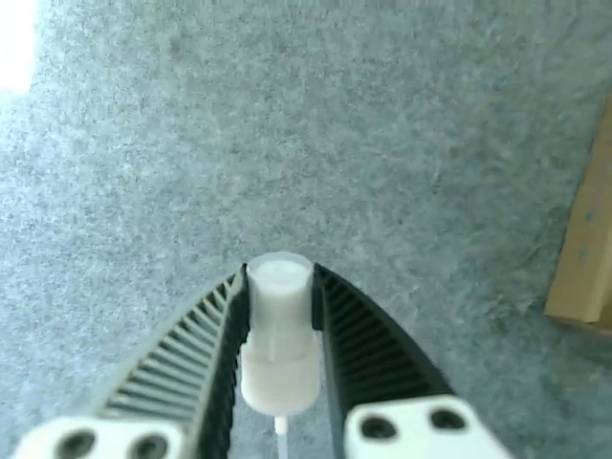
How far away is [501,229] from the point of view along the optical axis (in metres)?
0.292

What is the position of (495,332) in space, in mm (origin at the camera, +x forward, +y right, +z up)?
(282, 124, -65)

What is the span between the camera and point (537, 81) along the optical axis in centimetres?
30.2

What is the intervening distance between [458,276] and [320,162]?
0.405 ft

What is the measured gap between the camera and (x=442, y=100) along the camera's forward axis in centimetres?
30.6

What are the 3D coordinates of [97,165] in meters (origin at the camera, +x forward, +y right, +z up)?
(0.334, -0.160, 0.051)

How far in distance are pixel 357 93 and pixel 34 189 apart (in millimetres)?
261

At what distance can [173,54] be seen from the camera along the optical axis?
33.3cm

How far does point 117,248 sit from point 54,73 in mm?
153

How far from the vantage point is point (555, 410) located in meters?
0.274

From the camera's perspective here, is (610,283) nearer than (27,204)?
Yes

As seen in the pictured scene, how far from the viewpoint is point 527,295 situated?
0.284 metres

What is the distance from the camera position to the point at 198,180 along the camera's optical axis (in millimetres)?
321

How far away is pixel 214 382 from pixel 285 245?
220 millimetres

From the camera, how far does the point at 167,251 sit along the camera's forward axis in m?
0.319

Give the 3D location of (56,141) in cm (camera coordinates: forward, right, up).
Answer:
(34.2, -19.5, 7.2)

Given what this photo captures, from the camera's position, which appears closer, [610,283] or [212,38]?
[610,283]

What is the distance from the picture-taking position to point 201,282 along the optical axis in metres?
0.311

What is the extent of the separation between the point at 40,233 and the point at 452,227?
0.308 meters

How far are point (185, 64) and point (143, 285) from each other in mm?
170

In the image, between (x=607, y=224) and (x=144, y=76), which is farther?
(x=144, y=76)
